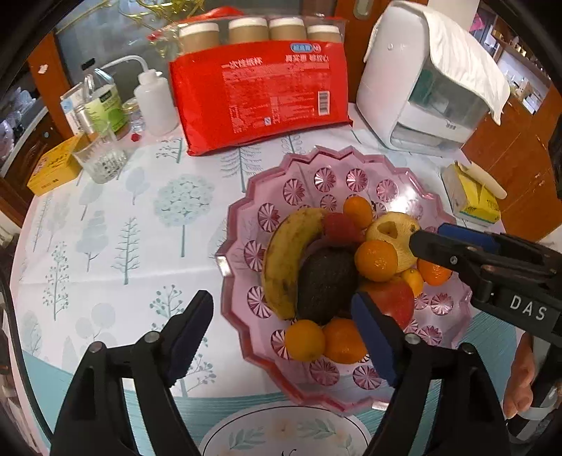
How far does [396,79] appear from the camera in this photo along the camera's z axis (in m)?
0.236

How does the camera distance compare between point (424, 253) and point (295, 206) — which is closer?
point (424, 253)

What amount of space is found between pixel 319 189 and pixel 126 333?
28.7cm

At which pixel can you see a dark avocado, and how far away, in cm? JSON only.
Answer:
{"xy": [325, 281], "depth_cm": 17.9}

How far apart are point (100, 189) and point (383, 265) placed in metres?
0.420

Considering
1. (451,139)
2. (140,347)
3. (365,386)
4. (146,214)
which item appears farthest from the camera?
(451,139)

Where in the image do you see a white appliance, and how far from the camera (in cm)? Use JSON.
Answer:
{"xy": [422, 88], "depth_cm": 21.4}

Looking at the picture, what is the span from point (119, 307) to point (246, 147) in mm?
293

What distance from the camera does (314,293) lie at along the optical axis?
17.6 cm

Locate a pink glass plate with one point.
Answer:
[316, 165]

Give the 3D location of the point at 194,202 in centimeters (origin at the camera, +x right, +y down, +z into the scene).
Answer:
(-11.3, -4.6, 26.7)

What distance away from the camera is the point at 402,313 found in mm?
163

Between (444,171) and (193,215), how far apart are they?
1.513 ft

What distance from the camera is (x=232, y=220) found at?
0.185 metres

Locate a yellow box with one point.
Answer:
[53,168]

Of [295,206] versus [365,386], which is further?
[295,206]

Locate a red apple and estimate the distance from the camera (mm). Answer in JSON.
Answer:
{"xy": [390, 302], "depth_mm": 166}

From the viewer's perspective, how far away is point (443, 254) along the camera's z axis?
0.101 meters

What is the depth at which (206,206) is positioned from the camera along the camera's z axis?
266 mm

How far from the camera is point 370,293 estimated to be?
0.177 meters

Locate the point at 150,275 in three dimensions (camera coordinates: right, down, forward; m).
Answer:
(-0.152, 0.045, 0.221)

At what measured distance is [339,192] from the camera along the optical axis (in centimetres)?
25.3

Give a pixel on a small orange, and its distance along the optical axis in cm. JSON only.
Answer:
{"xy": [304, 340], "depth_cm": 14.8}
